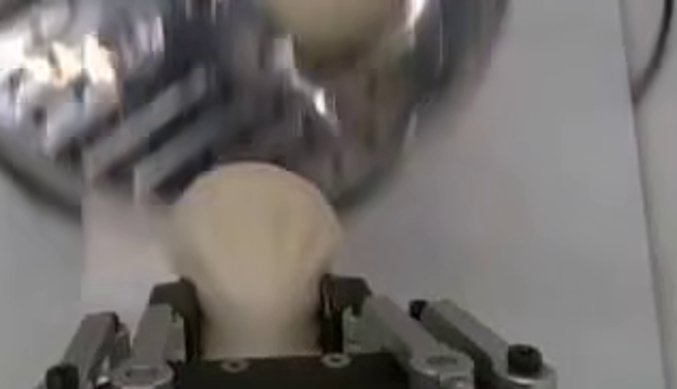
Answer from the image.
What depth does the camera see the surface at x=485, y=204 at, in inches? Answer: about 22.3 inches
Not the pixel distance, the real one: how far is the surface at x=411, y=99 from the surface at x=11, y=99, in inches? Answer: about 8.0 inches
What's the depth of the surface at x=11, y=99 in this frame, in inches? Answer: about 13.3 inches
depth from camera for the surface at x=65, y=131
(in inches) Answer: about 13.5 inches
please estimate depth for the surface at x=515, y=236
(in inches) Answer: about 22.3 inches
